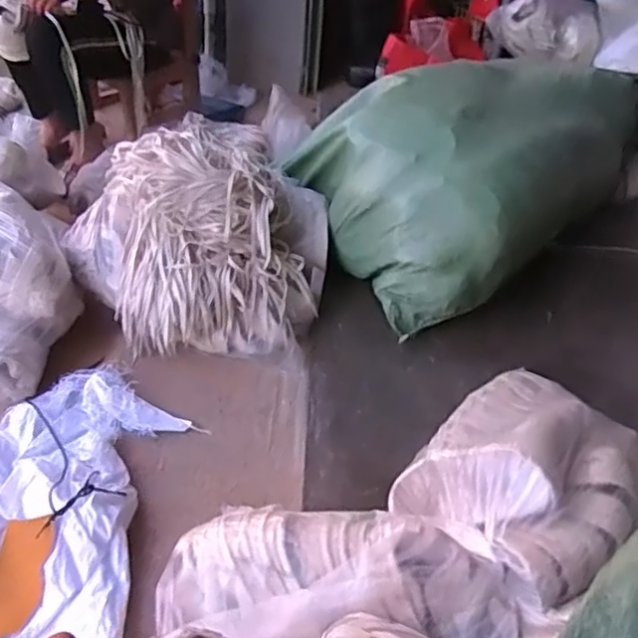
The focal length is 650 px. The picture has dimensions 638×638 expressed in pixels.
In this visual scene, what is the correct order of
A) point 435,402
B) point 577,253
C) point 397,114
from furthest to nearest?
point 577,253 → point 397,114 → point 435,402

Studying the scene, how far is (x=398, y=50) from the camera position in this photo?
2435mm

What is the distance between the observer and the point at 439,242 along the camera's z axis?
4.289ft

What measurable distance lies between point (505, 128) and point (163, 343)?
0.810 metres

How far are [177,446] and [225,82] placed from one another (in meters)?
1.854

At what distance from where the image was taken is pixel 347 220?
1.408 m

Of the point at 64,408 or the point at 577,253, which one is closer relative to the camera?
the point at 64,408

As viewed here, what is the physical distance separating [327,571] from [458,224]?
746 millimetres

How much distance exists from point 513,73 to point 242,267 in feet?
2.657

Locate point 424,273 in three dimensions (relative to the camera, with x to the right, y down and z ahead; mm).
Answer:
(201, -88, 1285)

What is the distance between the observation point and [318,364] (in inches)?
51.18

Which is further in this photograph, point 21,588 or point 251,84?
point 251,84

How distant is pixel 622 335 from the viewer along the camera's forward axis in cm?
148.1

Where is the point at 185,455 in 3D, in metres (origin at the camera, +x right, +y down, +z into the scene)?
(-0.234, 0.238, 1.113)

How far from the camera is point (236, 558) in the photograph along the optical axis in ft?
2.708

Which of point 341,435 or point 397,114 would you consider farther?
point 397,114

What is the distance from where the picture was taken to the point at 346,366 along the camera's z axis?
131.3 cm

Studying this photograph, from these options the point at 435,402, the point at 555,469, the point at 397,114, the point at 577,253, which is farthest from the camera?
the point at 577,253

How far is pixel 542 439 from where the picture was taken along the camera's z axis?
891 millimetres

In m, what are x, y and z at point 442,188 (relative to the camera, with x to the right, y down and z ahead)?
(0.235, -0.252, 1.288)

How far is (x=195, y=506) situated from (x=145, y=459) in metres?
0.133

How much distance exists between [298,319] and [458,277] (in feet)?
1.079

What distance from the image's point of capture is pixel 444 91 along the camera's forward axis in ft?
4.708
